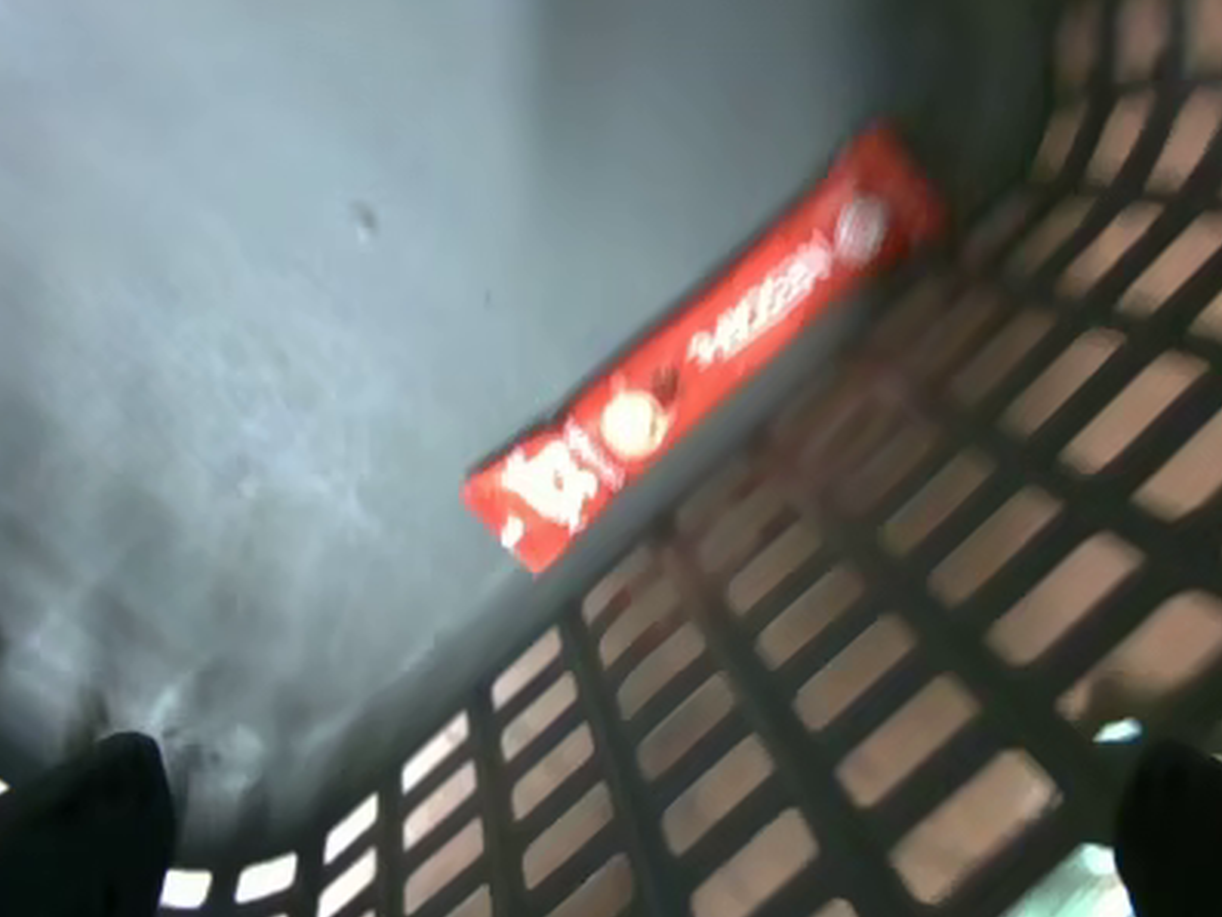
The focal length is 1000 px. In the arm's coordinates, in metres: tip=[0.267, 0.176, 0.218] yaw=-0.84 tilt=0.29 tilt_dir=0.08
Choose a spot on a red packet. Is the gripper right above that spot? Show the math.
Red packet: pixel (540, 493)
Where the gripper would land: (510, 401)
Offset right in the picture ≈ 0.007 m
Offset up in the picture ≈ -0.027 m
Picture right, in the arm's axes = (cos(yaw), sin(yaw)) = (cos(-0.84), sin(-0.84)) = (0.667, -0.745)
Picture up, in the arm's axes = (-sin(yaw), cos(yaw)) = (0.745, 0.667)
Move = offset right × picture right + offset up × picture up = 0.007 × (0.667, -0.745) + (-0.027) × (0.745, 0.667) = (-0.015, -0.023) m
Goal = tip + move = (0.267, 0.176) + (-0.015, -0.023) = (0.252, 0.153) m
Distance to move = √((-0.015)² + (-0.023)²) = 0.027 m
Lined up (within 0.02 m)? 0.027 ≥ 0.02, so no
